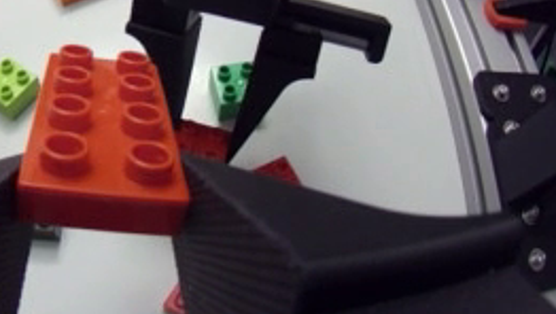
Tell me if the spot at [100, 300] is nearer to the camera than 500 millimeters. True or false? true
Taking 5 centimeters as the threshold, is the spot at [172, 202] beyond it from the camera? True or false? true
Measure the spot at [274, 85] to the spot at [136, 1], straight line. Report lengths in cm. It's about 8.0 centimeters.
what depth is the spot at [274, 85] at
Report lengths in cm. Close to 23.6 centimeters.
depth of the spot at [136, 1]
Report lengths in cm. It's 21.8 centimeters away.
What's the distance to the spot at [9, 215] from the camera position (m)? I'd estimate 0.075 meters.
